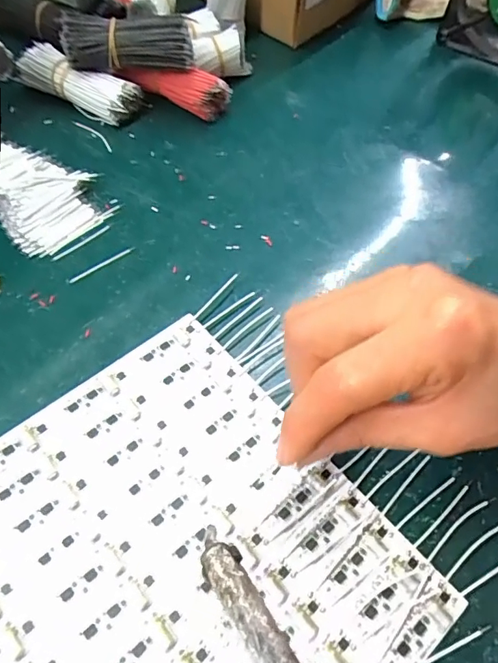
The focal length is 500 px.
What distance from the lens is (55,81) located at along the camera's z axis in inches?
15.03

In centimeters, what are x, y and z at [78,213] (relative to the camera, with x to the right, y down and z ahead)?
(-11.1, -7.7, 32.8)

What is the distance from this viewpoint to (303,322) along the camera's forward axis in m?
0.193

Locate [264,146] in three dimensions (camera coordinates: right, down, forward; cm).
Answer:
(1.2, -14.2, 38.6)

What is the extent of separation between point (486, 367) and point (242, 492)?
127mm

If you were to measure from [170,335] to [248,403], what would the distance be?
59 millimetres

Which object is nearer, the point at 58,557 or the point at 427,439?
the point at 427,439

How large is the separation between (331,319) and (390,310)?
2.2 cm

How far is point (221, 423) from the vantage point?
25.7 cm

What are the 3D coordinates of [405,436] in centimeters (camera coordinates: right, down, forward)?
(6.0, 4.0, 19.4)

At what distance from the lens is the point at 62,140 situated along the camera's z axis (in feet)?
1.242

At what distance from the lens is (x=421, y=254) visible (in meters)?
0.337

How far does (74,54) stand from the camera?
36.4 centimetres

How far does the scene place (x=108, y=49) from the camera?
14.43 inches

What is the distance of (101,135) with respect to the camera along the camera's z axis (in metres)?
0.382

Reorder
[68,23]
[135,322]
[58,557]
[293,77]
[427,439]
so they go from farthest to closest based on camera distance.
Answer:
1. [293,77]
2. [68,23]
3. [135,322]
4. [58,557]
5. [427,439]

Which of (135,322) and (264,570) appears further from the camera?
(135,322)

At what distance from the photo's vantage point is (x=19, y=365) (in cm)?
27.1

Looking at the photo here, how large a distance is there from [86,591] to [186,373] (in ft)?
0.363

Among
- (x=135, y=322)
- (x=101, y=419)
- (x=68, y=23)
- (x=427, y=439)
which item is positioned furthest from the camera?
(x=68, y=23)

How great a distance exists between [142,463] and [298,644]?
104 millimetres

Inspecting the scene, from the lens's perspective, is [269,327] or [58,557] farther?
[269,327]

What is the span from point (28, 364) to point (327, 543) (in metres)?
0.179
